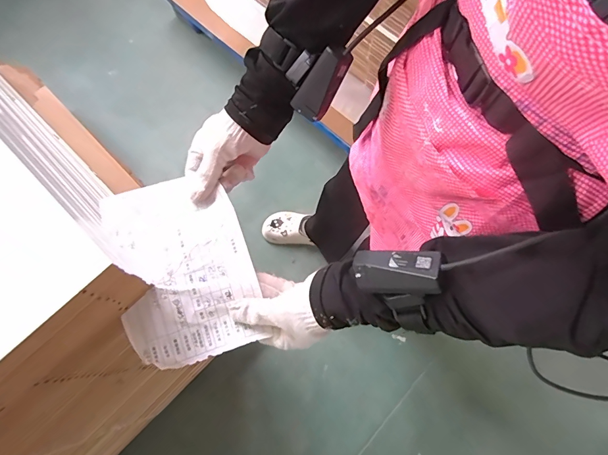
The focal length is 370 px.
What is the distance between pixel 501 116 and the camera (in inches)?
11.56

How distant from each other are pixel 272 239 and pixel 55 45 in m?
1.218

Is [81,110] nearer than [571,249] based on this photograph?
No

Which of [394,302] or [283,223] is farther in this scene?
[283,223]

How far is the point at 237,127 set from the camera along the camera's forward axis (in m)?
0.404

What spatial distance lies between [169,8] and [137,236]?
1570 millimetres

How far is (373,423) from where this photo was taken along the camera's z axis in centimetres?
103.1

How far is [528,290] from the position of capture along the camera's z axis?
26.6 centimetres

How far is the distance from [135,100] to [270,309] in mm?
1402

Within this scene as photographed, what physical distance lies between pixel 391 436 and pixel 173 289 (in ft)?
2.956

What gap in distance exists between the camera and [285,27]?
13.78 inches

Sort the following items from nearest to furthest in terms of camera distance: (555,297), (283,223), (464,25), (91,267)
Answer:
(555,297), (464,25), (283,223), (91,267)

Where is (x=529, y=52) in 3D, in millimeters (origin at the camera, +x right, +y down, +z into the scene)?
(119, -92, 196)

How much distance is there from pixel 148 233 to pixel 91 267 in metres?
1.495

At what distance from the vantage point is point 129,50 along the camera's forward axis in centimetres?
154.8

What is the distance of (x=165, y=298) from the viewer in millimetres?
397

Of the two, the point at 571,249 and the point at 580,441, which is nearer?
the point at 571,249

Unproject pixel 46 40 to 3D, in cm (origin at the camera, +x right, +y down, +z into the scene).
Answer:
(-102.9, -74.8, 148.6)

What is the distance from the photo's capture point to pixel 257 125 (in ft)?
1.357

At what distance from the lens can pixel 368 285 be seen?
31.1cm

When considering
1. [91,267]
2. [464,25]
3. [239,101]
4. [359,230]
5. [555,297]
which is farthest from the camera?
[91,267]

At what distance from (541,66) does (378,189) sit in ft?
1.083

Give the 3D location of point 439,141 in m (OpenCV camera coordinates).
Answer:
(0.123, -0.077, 0.336)
